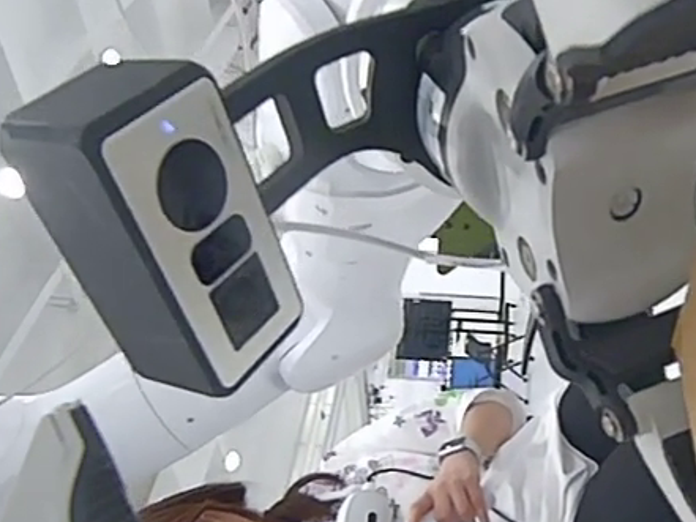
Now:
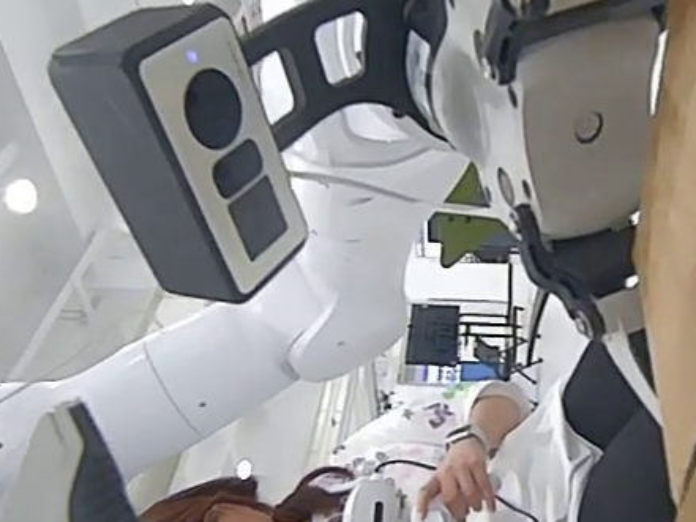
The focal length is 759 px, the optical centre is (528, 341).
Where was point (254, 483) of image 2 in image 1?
[242, 488]
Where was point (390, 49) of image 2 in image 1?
[400, 93]
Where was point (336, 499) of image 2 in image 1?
[328, 507]
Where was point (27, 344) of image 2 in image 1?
[15, 332]
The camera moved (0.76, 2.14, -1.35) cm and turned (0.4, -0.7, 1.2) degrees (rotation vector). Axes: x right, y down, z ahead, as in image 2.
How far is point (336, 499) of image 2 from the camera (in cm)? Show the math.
Same point in image 1: (328, 507)
Lens distortion: small
Without the rotation = (328, 507) rotated by (-0.4, 0.7, -1.2) degrees = (341, 516)
Parallax in y = 516 - 499 = 17 px
Pixels from centre = 516 - 341 = 175 px
Depth = (focal length * move down - pixels from centre * move ahead) / parallax = (759 * 2.14 - 175 * (-1.35)) / 17 = (1624.26 - (-236.25)) / 17 = 1860.51 / 17 = 109.4 cm
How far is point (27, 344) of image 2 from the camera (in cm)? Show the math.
Same point in image 1: (15, 332)
Lens distortion: too large to triangulate
Depth by eye ~ 466.3 cm
